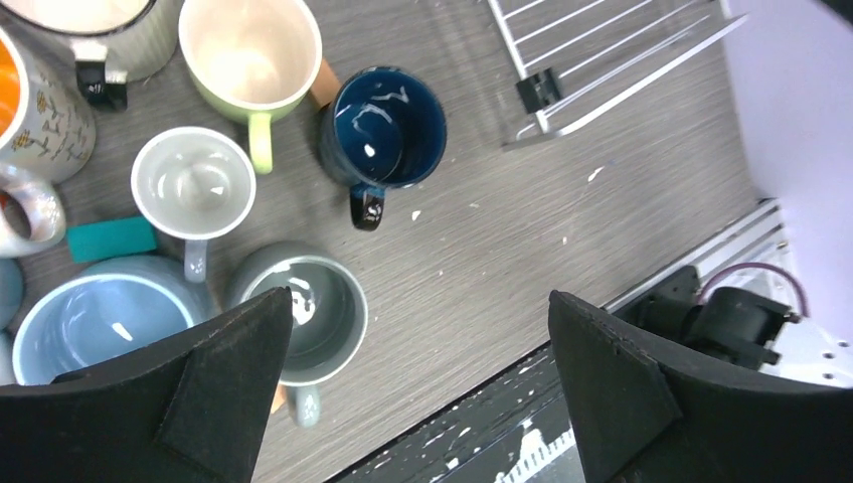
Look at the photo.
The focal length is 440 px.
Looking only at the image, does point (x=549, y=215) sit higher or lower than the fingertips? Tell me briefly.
Point (x=549, y=215) is higher in the image.
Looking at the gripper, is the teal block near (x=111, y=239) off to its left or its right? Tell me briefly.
Left.
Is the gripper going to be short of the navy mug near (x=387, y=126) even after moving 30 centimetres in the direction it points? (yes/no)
No.
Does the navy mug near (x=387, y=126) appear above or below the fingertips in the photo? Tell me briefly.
The navy mug near (x=387, y=126) appears above the fingertips in the photo.
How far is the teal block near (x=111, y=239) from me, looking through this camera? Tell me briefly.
Approximately 30.0 centimetres.
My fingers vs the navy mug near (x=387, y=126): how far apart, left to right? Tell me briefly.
3.2 centimetres to the left or so.
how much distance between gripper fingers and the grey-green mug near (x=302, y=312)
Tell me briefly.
About 23.6 centimetres straight-line.
